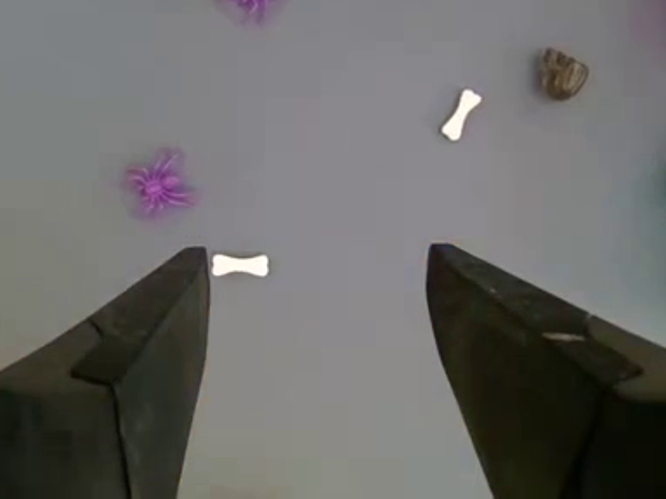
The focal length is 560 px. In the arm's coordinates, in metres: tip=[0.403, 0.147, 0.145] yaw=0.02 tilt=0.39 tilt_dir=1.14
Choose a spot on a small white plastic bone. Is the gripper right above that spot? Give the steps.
Small white plastic bone: at (238, 265)
Where the gripper would land: (230, 222)
Gap right in the picture ≈ 0.004 m
Gap up in the picture ≈ -0.019 m
Picture right, in the arm's axes = (cos(yaw), sin(yaw)) = (cos(0.02), sin(0.02)) = (1.000, 0.020)
Picture up, in the arm's axes = (-sin(yaw), cos(yaw)) = (-0.020, 1.000)
Move = gap right * picture right + gap up * picture up = 0.004 * (1.000, 0.020) + (-0.019) * (-0.020, 1.000) = (0.004, -0.019) m
New position = tip + move = (0.403, 0.147) + (0.004, -0.019) = (0.407, 0.128) m
Distance to move = sqrt(0.004^2 + (-0.019)^2) = 0.019 m
Lined up (within 0.02 m)? 0.019 < 0.02, so yes
